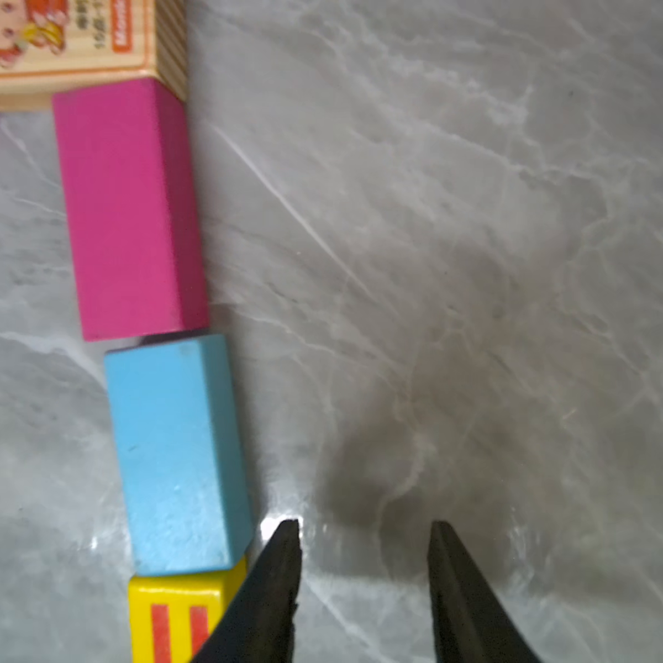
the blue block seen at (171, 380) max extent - 58 millimeters
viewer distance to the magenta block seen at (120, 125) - 94 millimeters
